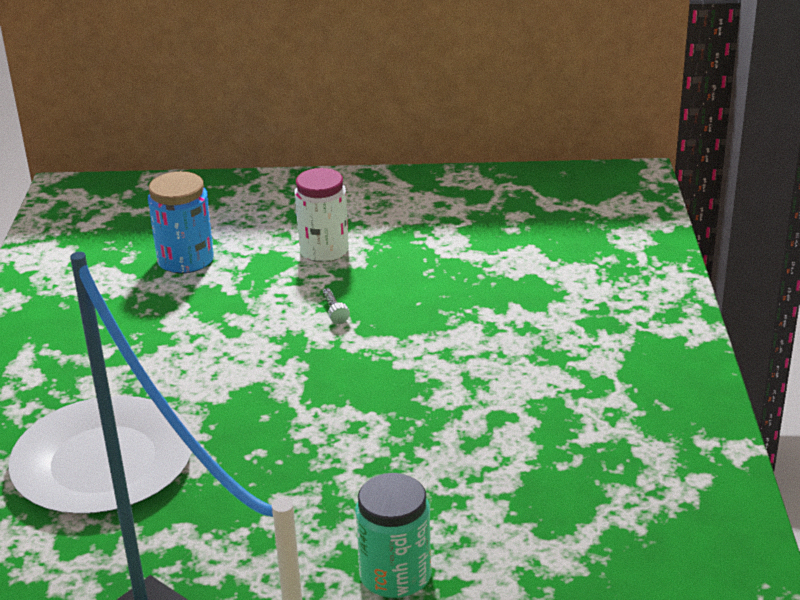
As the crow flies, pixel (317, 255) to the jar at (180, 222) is 0.7 ft.
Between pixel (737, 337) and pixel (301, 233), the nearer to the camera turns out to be pixel (301, 233).
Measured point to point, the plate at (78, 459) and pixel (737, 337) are 4.5 ft apart.
